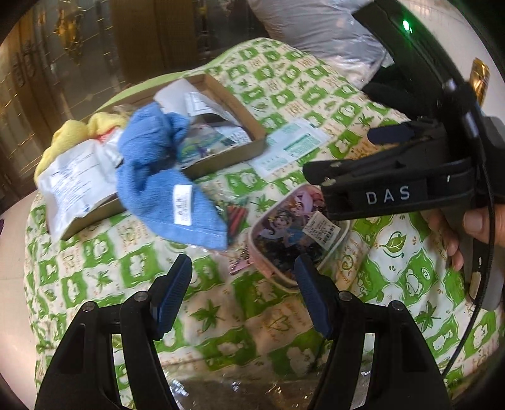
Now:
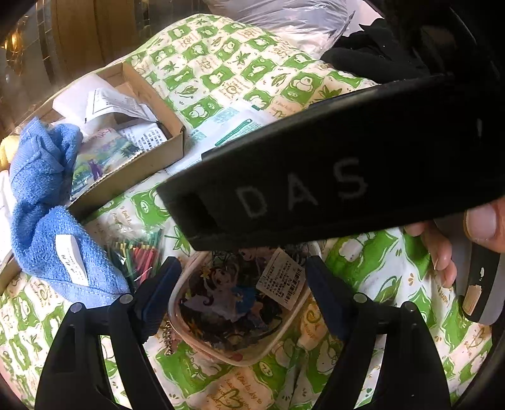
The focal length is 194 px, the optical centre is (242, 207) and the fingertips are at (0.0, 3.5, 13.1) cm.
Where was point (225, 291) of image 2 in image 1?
[282, 229]
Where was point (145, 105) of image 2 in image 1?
[228, 112]
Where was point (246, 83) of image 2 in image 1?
[306, 105]
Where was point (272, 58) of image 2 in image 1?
[325, 87]
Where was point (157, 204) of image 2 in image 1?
[244, 182]
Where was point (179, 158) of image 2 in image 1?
[257, 155]
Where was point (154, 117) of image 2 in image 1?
[237, 122]
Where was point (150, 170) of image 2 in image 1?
[236, 159]
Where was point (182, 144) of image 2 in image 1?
[262, 144]
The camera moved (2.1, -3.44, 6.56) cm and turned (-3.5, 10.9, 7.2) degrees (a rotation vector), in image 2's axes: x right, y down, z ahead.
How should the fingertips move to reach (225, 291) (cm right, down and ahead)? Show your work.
Match in image 1: (282, 229)
Lens distortion: too large to triangulate
Depth by eye ≈ 10.3 cm
Right of the camera ≈ -1.0 cm
Down from the camera ≈ 4.8 cm
From the fingertips = (right, down, depth) - fingertips = (-1.0, 4.8, 10.3) - (0.0, 3.5, 13.1) = (-1.0, 1.3, -2.8) cm
Would the fingertips close on that exact spot? maybe
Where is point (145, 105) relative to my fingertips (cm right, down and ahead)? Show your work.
Match in image 1: (228, 112)
Lens distortion: too large to triangulate
Depth by eye ≈ 16.8 cm
Right of the camera ≈ -10.4 cm
Down from the camera ≈ -11.0 cm
From the fingertips = (right, down, depth) - fingertips = (-10.4, -11.0, 16.8) - (0.0, 3.5, 13.1) = (-10.4, -14.5, 3.7) cm
Would the fingertips close on that exact spot? no
